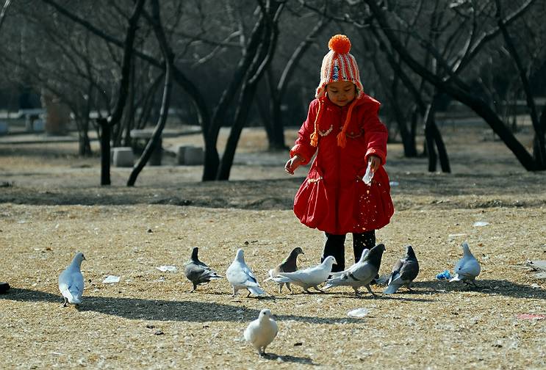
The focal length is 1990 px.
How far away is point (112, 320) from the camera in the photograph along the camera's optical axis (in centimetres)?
1384

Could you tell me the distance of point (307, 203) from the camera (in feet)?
52.4

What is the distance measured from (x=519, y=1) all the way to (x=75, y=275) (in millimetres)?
27577

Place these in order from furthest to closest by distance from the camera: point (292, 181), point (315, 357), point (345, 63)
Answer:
point (292, 181)
point (345, 63)
point (315, 357)

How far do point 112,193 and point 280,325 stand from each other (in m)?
18.6

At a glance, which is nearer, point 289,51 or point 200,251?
point 200,251

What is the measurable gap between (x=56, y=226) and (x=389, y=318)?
455 inches

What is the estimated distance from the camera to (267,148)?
6694 cm

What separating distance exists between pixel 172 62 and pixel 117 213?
39.3 feet

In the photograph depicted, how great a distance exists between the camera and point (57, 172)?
49344 mm

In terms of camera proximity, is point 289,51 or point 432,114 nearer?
point 432,114

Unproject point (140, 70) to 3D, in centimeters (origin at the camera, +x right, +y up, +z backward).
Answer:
(-428, 372, -6437)

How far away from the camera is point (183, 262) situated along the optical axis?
61.8 feet

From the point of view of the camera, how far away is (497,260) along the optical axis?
17.9m

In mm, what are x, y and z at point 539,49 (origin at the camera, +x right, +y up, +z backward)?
(7509, 3827, -56125)

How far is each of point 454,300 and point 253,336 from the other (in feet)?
11.1

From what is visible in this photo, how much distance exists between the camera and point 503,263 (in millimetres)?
17578

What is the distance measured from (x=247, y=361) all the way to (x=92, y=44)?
171 feet

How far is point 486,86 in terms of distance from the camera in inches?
2985

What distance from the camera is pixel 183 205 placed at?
28.2 m

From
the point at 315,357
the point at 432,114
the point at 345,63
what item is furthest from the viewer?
the point at 432,114

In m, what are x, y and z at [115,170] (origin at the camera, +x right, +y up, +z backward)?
(-3.97, 0.36, -49.94)

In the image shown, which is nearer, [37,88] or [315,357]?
[315,357]
